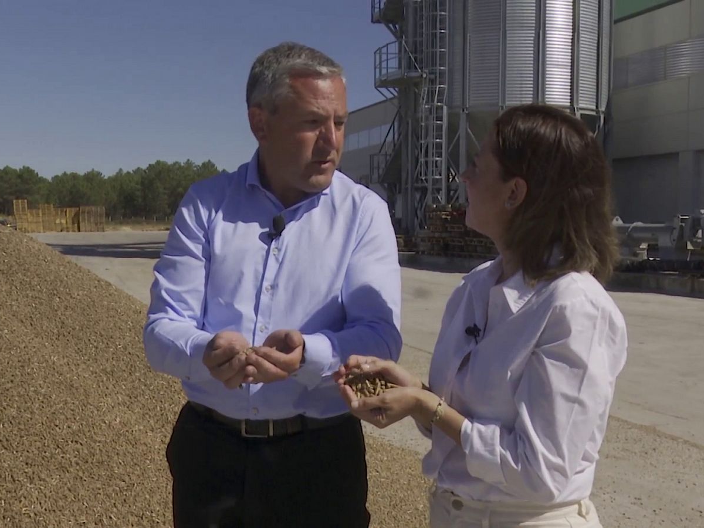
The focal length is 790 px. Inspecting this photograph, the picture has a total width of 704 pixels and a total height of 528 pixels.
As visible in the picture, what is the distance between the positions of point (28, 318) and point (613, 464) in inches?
161

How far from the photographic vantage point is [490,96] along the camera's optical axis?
25.8m

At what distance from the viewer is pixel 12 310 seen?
502cm

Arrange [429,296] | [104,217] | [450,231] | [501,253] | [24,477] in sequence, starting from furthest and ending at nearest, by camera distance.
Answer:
[104,217] → [450,231] → [429,296] → [24,477] → [501,253]

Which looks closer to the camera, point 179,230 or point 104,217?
point 179,230

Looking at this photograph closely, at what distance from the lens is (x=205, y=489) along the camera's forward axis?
7.26 feet

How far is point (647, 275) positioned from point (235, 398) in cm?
1718

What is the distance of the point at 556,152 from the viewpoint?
1870 mm

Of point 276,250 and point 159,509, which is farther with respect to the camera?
point 159,509

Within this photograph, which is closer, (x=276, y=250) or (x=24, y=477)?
(x=276, y=250)

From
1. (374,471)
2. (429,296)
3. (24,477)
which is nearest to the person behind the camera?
(24,477)

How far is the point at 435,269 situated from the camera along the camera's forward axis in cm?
2409

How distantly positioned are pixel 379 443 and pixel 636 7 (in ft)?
85.2

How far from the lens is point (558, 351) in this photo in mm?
1769

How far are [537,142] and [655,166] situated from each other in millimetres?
25734

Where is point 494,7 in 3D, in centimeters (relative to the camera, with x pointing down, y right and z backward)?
(-825, 459, -2565)

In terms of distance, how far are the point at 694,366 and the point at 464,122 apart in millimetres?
17769

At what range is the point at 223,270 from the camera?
2.24 metres

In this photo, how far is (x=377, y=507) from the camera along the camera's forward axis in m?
4.12

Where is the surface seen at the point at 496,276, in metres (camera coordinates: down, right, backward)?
(0.03, 0.37, -2.06)

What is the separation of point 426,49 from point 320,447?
26.0m

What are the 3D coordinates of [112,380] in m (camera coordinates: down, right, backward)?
(0.70, -1.45, -4.72)

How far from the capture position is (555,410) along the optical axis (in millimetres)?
1762
